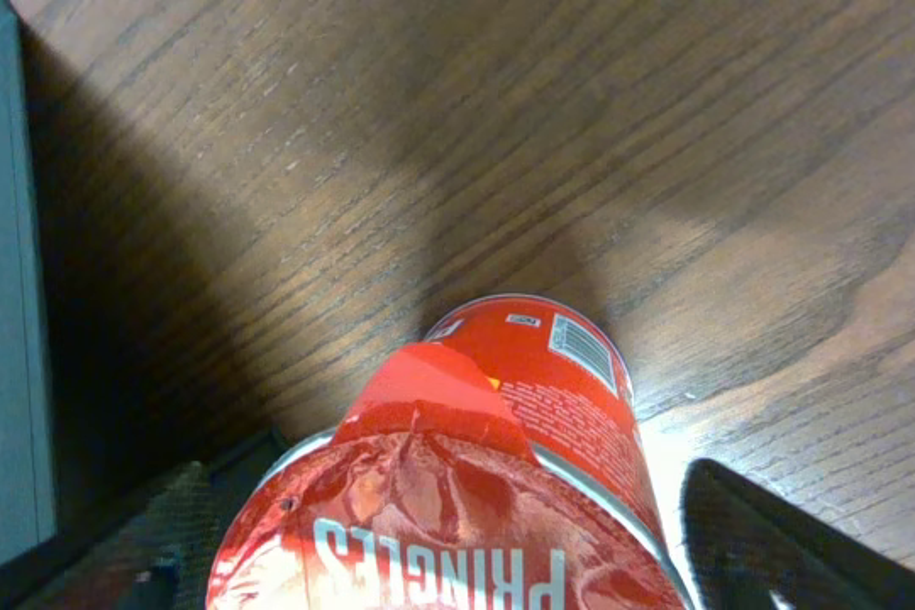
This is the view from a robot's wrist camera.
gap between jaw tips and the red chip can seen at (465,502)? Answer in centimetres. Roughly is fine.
3 centimetres in a straight line.
